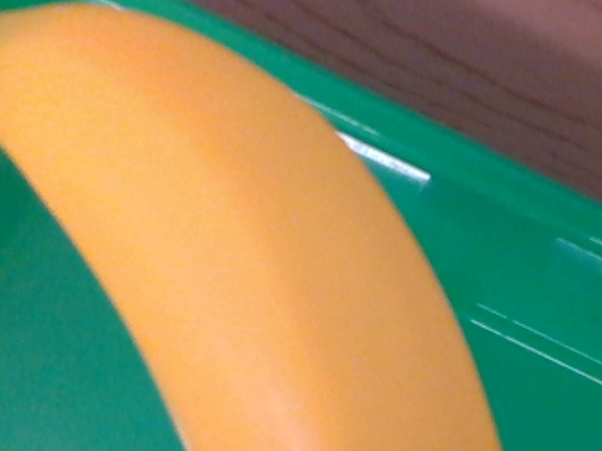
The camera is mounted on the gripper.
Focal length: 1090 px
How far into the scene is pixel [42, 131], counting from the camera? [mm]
It's about 137 mm away.
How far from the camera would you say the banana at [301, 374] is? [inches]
The depth is 4.7 in.
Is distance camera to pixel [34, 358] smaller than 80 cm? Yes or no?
yes
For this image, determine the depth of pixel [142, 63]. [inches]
5.4 in from the camera.
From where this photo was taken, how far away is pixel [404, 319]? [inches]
It's roughly 5.0 in from the lens.
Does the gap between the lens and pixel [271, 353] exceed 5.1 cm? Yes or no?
yes
